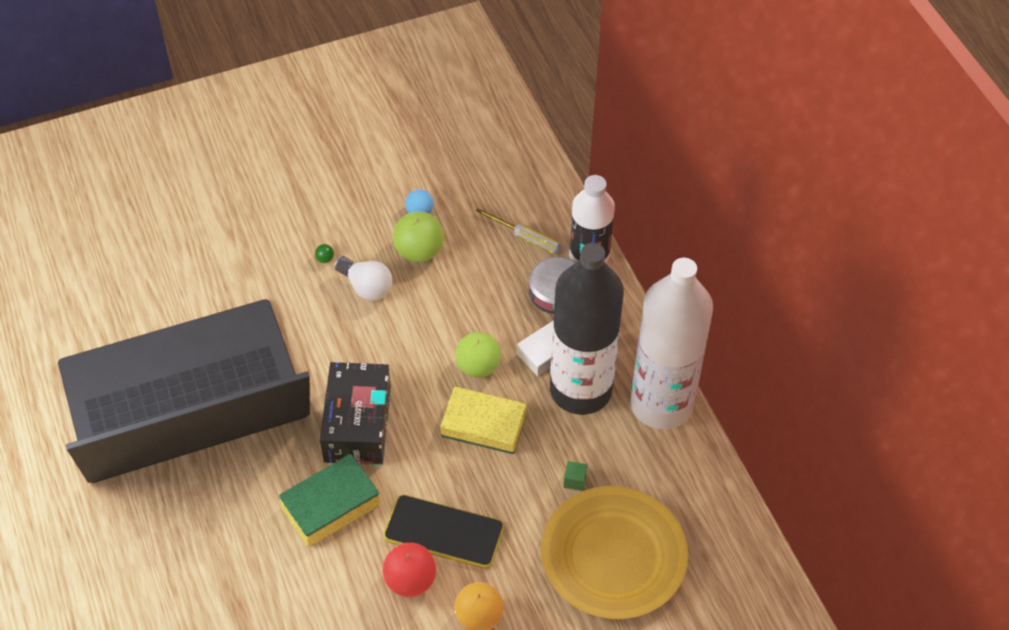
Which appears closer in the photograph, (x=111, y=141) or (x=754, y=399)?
(x=111, y=141)

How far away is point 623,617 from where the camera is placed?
196.3cm

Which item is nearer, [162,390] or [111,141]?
[162,390]

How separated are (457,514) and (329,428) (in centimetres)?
20.5

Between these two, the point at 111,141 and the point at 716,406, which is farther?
the point at 716,406

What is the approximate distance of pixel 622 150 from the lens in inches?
114.70

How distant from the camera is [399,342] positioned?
7.298 feet

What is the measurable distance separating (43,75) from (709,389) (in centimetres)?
167.7

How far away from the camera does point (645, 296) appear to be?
198.2 centimetres

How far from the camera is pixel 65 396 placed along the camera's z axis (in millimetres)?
2168

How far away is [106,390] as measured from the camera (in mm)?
2159

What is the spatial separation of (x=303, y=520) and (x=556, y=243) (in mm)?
577

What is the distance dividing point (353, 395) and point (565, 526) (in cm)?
33.5

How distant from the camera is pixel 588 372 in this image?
2.07 m

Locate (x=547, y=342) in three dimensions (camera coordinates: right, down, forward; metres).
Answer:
(0.060, 0.038, 2.194)

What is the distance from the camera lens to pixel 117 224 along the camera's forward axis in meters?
2.35

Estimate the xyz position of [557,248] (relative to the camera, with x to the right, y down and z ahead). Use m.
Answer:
(0.079, -0.099, 2.304)
